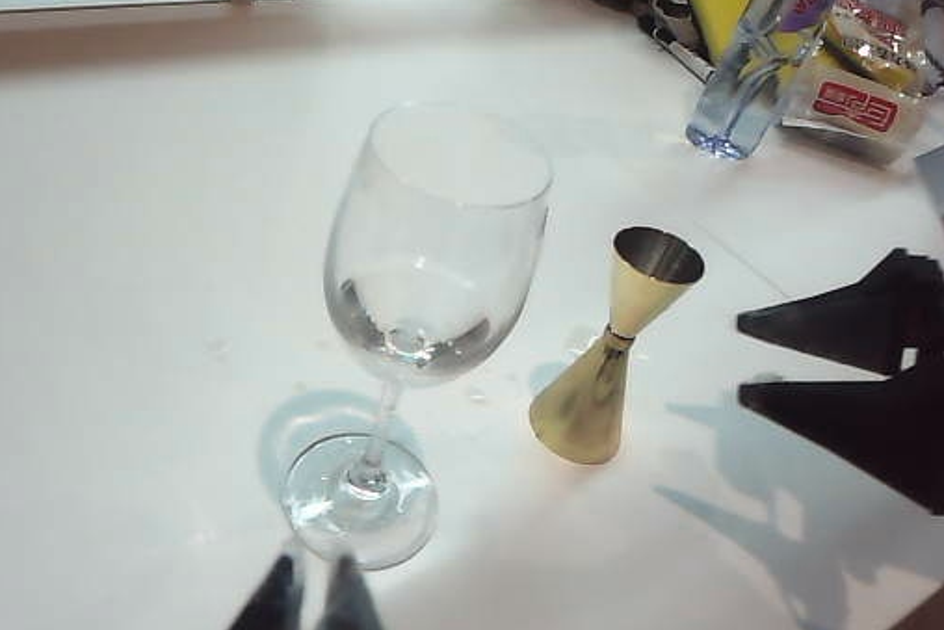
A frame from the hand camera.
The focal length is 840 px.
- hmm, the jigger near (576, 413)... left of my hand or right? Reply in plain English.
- Easy: right.
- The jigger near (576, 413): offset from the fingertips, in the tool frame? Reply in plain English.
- Move the gripper 10.2 cm right, 21.3 cm down and 28.5 cm forward.
